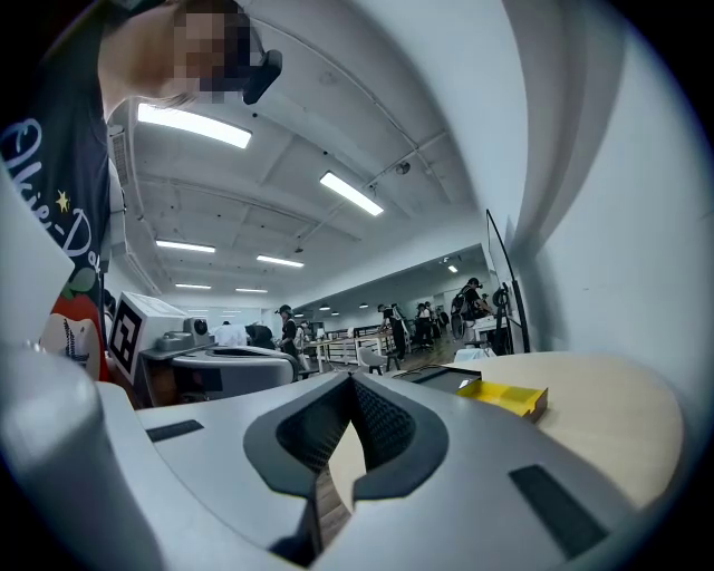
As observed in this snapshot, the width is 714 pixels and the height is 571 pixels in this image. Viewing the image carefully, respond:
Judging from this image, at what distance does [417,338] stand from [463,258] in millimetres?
2741

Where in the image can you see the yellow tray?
(508, 397)

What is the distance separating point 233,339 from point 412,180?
10.953 feet

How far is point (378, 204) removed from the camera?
2.551 meters

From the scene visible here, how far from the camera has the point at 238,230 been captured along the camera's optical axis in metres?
3.420

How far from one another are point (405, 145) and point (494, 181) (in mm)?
1640

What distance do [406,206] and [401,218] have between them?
2.045ft

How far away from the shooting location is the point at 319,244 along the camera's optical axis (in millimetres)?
4694

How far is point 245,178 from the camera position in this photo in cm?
215.8

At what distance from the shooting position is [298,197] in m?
2.862

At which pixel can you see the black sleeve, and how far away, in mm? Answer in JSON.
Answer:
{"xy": [438, 376], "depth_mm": 534}

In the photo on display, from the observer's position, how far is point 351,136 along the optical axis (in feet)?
5.830

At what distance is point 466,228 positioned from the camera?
2.747 m

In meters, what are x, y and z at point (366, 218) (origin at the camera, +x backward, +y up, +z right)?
(-3.719, 1.621, 0.277)

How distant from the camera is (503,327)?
2014 millimetres

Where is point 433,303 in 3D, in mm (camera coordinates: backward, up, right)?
(-4669, -468, 2318)

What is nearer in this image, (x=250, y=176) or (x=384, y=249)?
(x=250, y=176)

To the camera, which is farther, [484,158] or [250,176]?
[250,176]

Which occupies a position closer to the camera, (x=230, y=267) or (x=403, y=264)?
(x=403, y=264)
